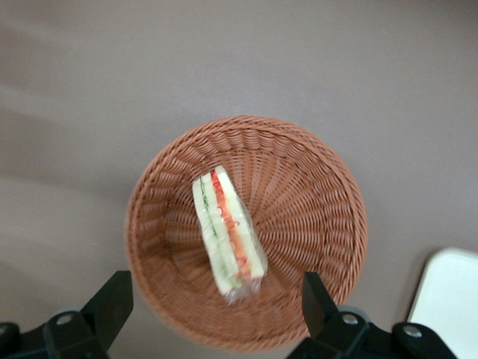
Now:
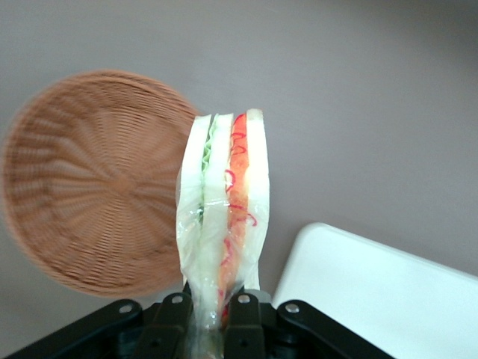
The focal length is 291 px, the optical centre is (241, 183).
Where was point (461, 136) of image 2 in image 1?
out of view
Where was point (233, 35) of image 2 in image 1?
[346, 61]
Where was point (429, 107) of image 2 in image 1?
out of view
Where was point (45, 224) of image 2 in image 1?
[169, 280]
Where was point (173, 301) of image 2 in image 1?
on the gripper
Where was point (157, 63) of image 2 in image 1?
[269, 98]
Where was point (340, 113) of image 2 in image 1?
[463, 132]
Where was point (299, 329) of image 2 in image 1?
on the gripper
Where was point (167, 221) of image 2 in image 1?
[293, 264]
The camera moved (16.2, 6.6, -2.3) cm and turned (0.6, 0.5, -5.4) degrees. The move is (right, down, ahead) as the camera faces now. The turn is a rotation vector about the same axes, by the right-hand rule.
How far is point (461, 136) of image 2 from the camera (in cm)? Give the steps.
Same point in image 1: out of view, so can't triangulate
Depth ≈ 43.2 cm
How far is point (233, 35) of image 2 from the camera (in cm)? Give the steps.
Same point in image 1: (346, 61)
Lens distortion: small
Without the rotation = (346, 61) rotated by (-0.6, -0.5, 5.4) degrees = (353, 75)
Disparity in x = 353 − 233 = 120 px
Pixels from centre = 353 − 241 = 112 px
Depth = (focal length × move right − pixels from centre × move ahead) ÷ disparity = (291 × 16.2 − 112 × (-2.3)) ÷ 120 = (4714.2 − (-257.6)) ÷ 120 = 4971.8 ÷ 120 = 41.4 cm
